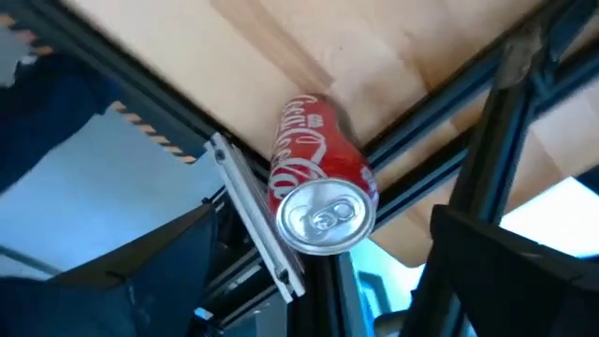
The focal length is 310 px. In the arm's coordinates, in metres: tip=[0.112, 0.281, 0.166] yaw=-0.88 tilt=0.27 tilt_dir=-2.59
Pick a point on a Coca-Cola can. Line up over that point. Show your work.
Coca-Cola can: at (323, 192)
Where the gripper would land: (320, 67)
Gap right in the image ≈ 0.001 m
Gap up in the image ≈ -0.027 m
Image right, in the arm's axes = (cos(yaw), sin(yaw)) = (cos(-0.88), sin(-0.88)) = (0.637, -0.771)
Image up, in the arm's axes = (-sin(yaw), cos(yaw)) = (0.771, 0.637)
Move = gap right · image right + gap up · image up = 0.001 · (0.637, -0.771) + (-0.027) · (0.771, 0.637) = (-0.020, -0.018) m
Target = tip + move = (0.112, 0.281) + (-0.020, -0.018) = (0.092, 0.263) m
Length of the move = √((-0.020)² + (-0.018)²) = 0.027 m
Lined up before the move (within 0.02 m)? 0.027 ≥ 0.02, so no
